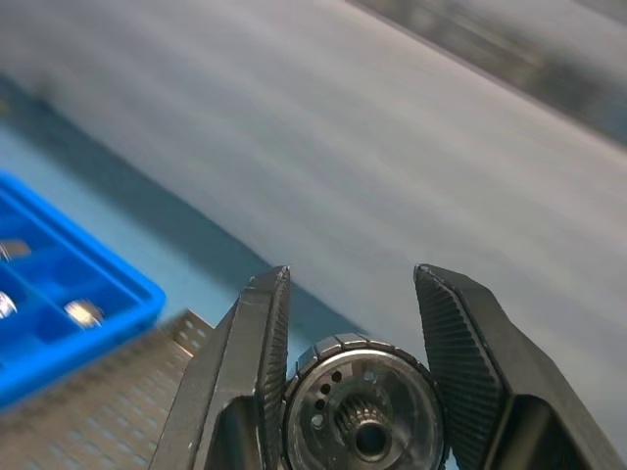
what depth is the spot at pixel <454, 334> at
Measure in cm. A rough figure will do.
8 centimeters
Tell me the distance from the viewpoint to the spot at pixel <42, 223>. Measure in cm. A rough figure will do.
43 centimeters
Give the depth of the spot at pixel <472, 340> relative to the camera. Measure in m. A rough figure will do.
0.07 meters
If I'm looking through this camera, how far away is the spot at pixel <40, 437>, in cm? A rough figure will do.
27 centimeters
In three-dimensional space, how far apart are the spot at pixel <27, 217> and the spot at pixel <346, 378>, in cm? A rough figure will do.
47 centimeters
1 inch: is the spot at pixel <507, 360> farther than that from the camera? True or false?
true
